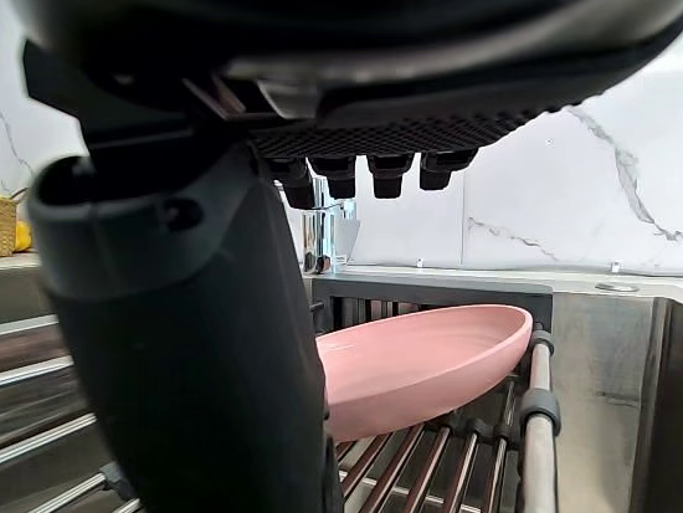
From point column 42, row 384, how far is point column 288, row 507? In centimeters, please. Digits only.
19.9
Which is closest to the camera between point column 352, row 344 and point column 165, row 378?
point column 165, row 378
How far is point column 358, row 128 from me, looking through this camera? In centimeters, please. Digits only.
6.5
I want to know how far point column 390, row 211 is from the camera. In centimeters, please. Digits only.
48.5
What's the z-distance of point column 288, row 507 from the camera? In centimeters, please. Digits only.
6.3
